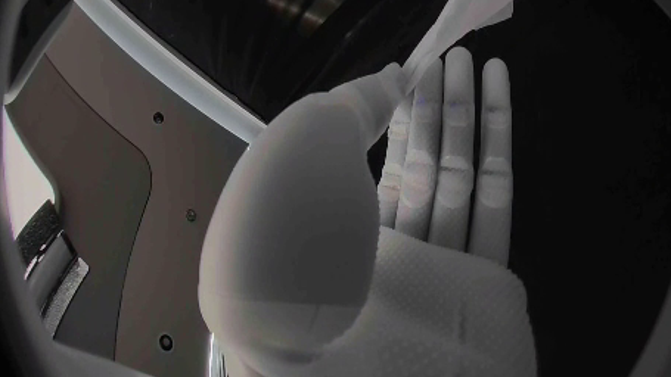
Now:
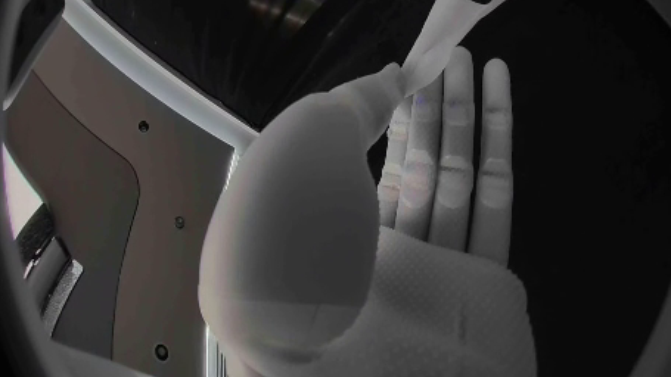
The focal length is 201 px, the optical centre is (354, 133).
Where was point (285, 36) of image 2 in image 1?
[303, 34]
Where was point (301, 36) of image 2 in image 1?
[319, 35]
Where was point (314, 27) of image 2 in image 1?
[332, 27]
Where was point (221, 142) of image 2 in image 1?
[236, 137]
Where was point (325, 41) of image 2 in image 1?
[343, 42]
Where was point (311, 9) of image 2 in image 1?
[330, 9]
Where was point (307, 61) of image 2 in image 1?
[324, 60]
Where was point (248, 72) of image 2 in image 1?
[265, 70]
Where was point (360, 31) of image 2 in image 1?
[379, 33]
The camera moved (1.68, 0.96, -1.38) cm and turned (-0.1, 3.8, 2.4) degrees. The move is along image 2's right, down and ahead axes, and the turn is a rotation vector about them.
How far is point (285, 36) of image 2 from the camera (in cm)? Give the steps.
In image 1: (303, 34)
Lens distortion: too large to triangulate
Depth by eye ≈ 113.1 cm
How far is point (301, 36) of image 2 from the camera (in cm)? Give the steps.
In image 1: (319, 35)
Lens distortion: too large to triangulate
Depth by eye ≈ 114.6 cm
